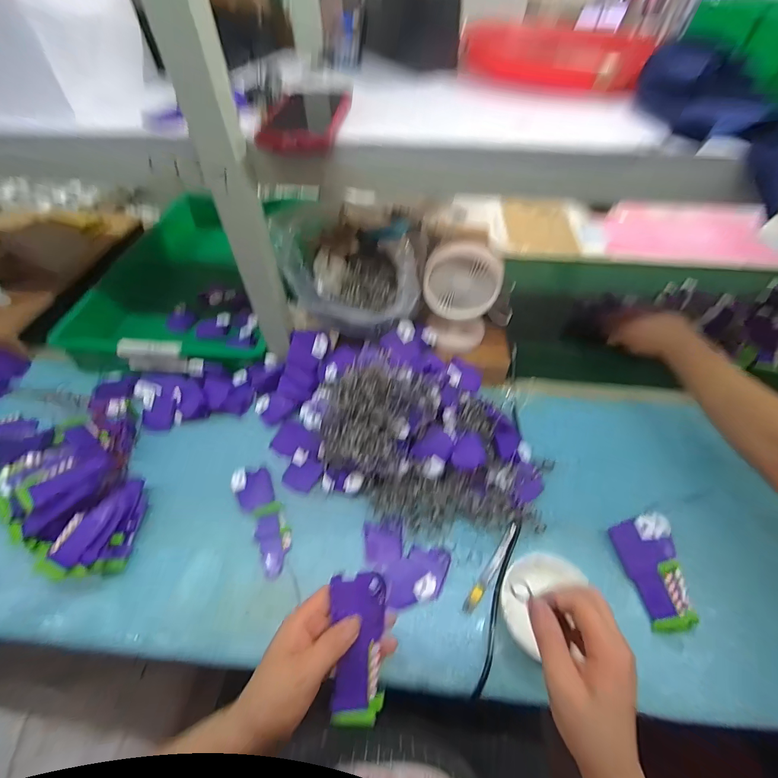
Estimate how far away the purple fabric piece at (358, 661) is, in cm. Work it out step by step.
Edges: (358, 572), (358, 727)
Actual size parallel to the image plane ≈ 13.8 cm
Size in the image = 727 - 572 = 155 px
Focal length ≈ 380 px
Distance from the camera = focal length * actual size / size in the image = 380 * 13.8 / 155 = 33.8 cm
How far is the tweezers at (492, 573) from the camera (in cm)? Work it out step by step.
Edges: (517, 527), (465, 612)
Actual size parallel to the image plane ≈ 12.4 cm
Size in the image = sqrt((517 - 465)^2 + (612 - 527)^2) = 100 px
Distance from the camera = focal length * actual size / size in the image = 380 * 12.4 / 100 = 47.1 cm
